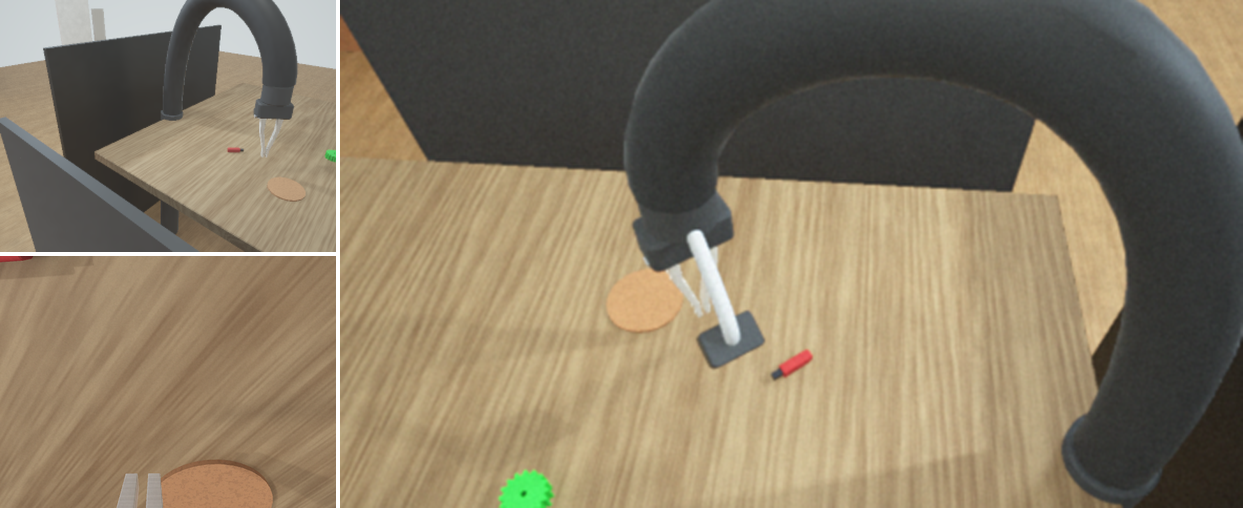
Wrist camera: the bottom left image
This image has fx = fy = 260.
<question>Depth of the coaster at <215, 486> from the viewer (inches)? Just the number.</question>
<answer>7.1</answer>
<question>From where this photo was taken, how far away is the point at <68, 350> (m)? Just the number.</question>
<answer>0.133</answer>
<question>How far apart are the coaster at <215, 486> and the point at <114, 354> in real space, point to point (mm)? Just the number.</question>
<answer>116</answer>
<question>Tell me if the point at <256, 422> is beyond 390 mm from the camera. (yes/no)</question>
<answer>No</answer>
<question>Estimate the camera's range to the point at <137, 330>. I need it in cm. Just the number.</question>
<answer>12.8</answer>
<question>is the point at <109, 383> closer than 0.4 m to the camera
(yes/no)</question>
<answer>Yes</answer>
